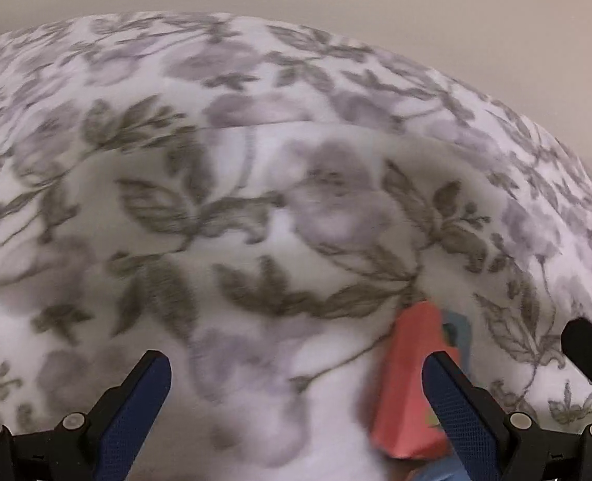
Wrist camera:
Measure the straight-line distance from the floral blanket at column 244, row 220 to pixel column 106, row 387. About 4.2 inches
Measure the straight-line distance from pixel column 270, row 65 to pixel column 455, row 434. About 9.9 inches
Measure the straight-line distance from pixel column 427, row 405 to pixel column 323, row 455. About 2.0 inches
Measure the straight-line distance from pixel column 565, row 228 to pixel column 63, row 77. About 17.8 inches
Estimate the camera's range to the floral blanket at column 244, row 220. About 6.3 inches
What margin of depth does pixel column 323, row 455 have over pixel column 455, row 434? About 1.6 inches
